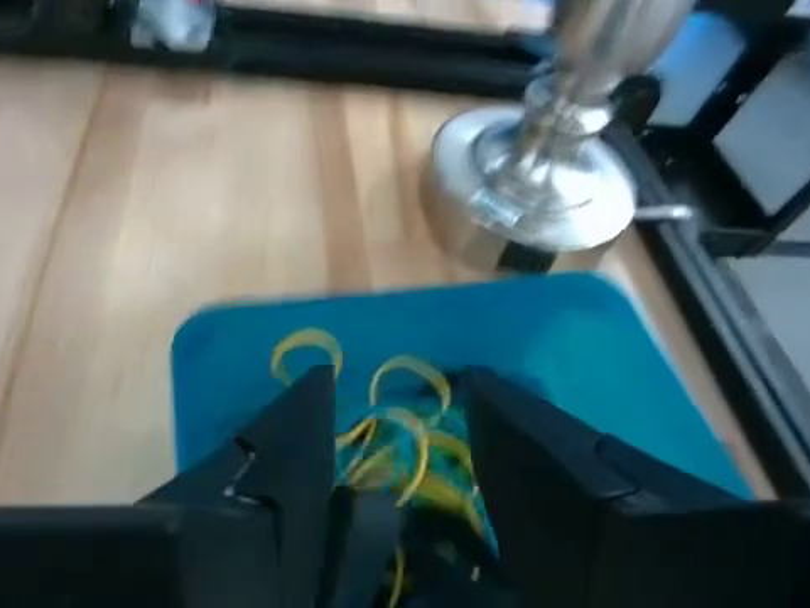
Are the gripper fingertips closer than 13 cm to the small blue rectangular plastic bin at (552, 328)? No.
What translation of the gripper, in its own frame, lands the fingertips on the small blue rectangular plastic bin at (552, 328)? Right: 7.8 cm; down: 4.5 cm; forward: 13.7 cm.
